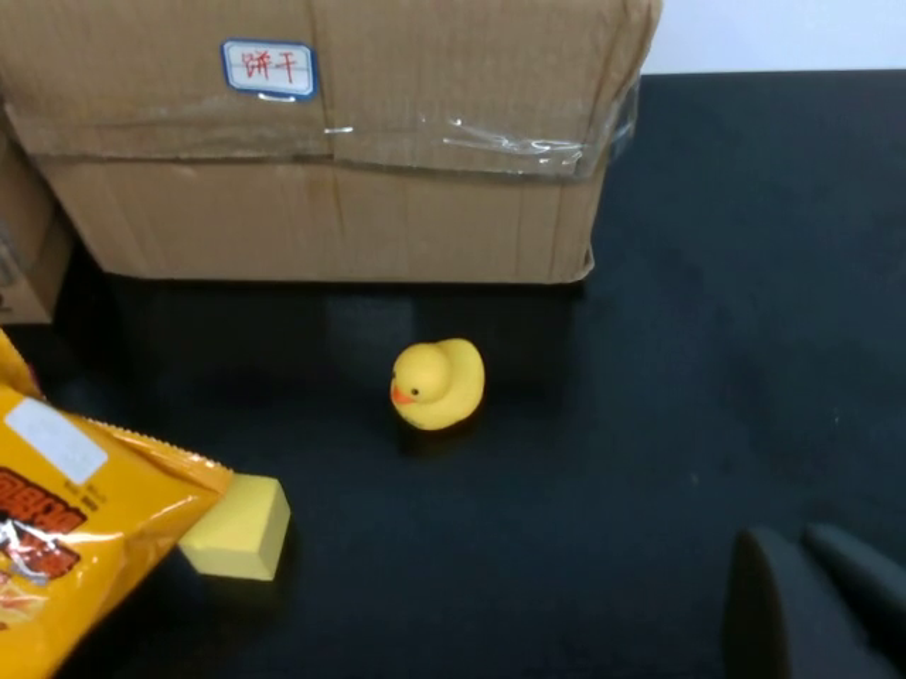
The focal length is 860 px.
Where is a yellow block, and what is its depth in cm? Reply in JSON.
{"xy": [238, 528], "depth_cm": 36.8}
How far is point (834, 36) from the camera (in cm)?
59.7
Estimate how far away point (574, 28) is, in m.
0.346
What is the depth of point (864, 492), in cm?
42.0
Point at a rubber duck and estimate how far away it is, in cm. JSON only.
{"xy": [440, 384], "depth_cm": 41.7}
